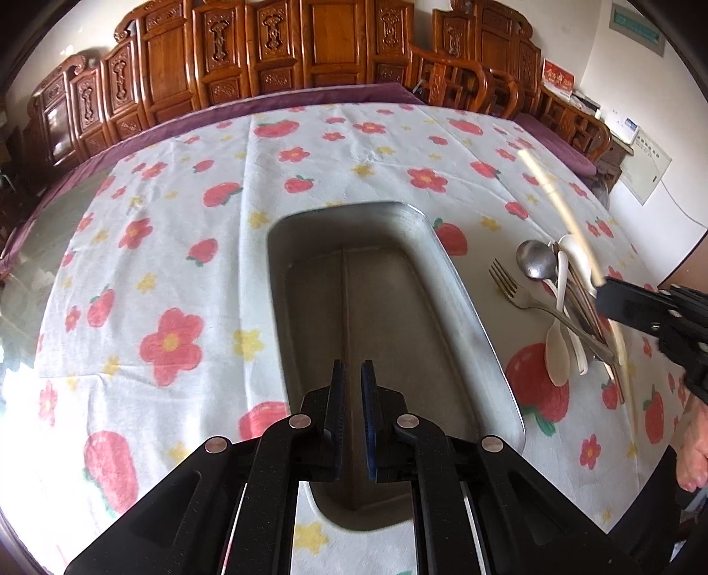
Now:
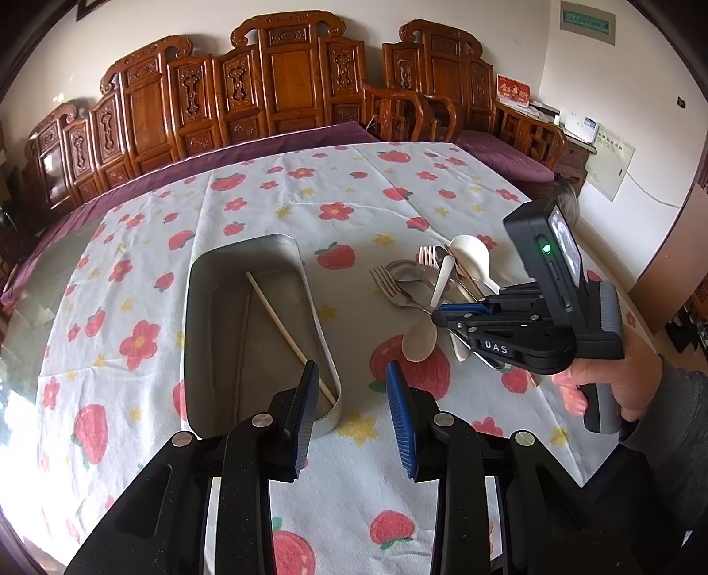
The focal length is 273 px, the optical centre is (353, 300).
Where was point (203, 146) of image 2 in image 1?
[229, 95]
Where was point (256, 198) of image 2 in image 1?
[320, 149]
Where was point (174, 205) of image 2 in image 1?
[206, 151]
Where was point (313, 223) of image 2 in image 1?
[405, 190]
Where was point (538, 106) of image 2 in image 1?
[580, 97]
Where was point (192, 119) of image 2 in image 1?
[218, 66]
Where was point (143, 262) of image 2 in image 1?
[168, 222]
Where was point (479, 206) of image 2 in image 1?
[561, 199]
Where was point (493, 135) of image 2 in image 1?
[534, 117]
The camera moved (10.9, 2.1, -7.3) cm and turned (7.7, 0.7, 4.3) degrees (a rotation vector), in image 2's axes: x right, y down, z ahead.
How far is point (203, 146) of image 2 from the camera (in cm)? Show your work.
In image 1: (229, 95)
Lens distortion: too large to triangulate
Estimated depth ≈ 95.7 cm
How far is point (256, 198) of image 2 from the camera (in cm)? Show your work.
In image 1: (320, 149)
Lens distortion: too large to triangulate
Estimated depth ≈ 44.2 cm
